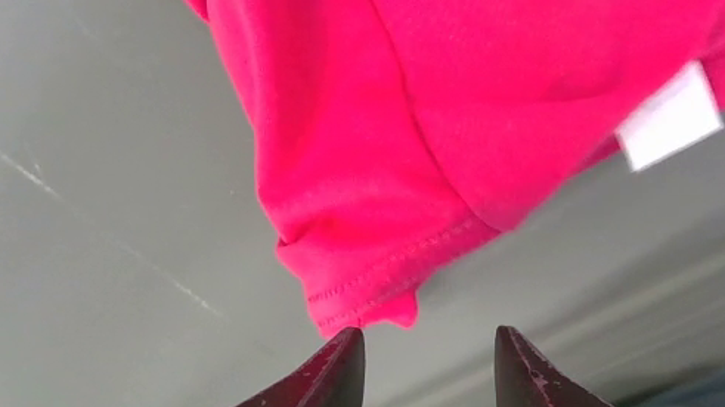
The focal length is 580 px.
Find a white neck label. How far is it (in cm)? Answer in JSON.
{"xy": [668, 120], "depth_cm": 14.5}
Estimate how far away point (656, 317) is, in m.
0.209
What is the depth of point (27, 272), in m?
0.202
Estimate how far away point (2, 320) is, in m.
0.216
